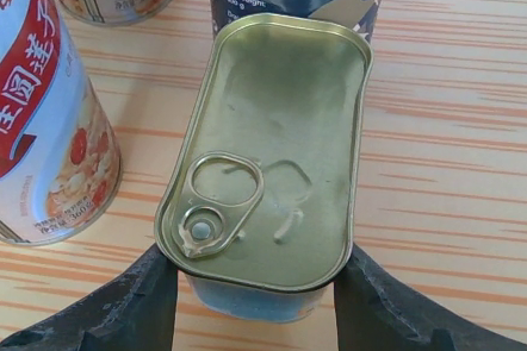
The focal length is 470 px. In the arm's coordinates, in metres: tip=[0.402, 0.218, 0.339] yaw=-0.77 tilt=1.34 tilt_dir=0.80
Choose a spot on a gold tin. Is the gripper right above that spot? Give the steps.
Gold tin: at (253, 220)
Spot straight below the gripper: (257, 248)
Gap right in the image ≈ -0.001 m
Gap up in the image ≈ 0.001 m
Image right, in the arm's axes = (cos(yaw), sin(yaw)) = (cos(-0.77), sin(-0.77)) = (0.718, -0.696)
Image up, in the arm's axes = (-sin(yaw), cos(yaw)) = (0.696, 0.718)
Move = gap right * image right + gap up * image up = -0.001 * (0.718, -0.696) + 0.001 * (0.696, 0.718) = (0.000, 0.001) m
Target = tip + move = (0.402, 0.218) + (0.000, 0.001) = (0.402, 0.219) m
Distance to move = sqrt(0.000^2 + 0.001^2) = 0.001 m
Lined up (within 0.02 m)? 0.001 < 0.02, so yes
